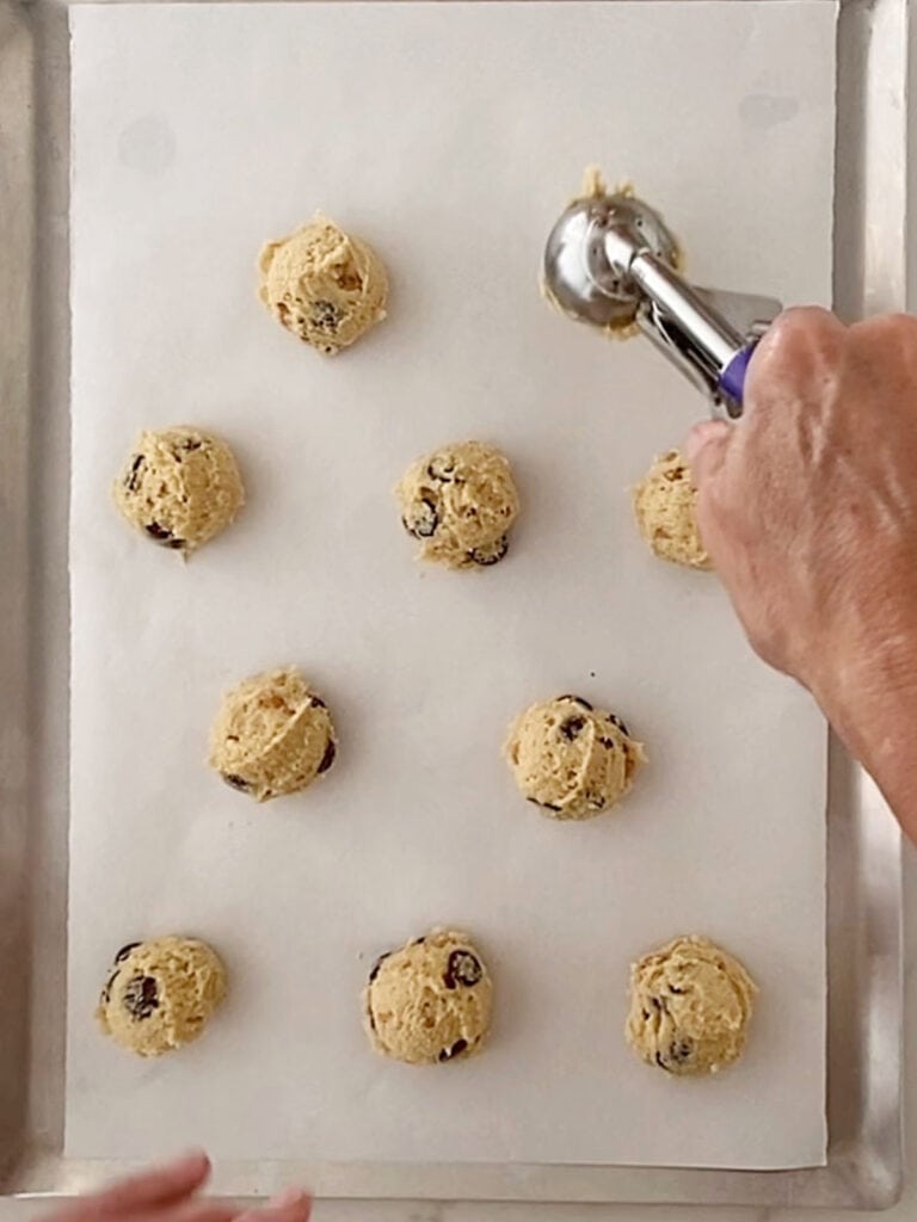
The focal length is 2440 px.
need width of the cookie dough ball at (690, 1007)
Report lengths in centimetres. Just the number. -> 4.5
